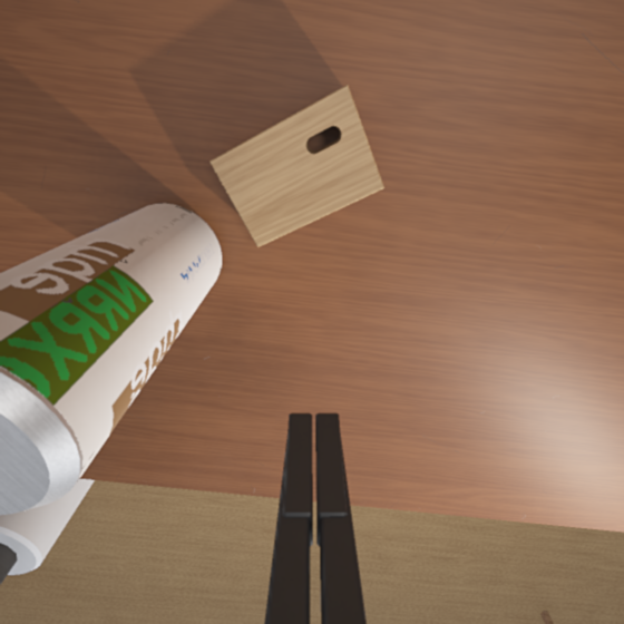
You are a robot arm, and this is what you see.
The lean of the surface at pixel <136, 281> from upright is 0°.
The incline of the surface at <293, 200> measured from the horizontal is 0°.
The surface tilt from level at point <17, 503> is 0°.
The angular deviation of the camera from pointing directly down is 29°.
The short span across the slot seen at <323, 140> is 0.3 in.
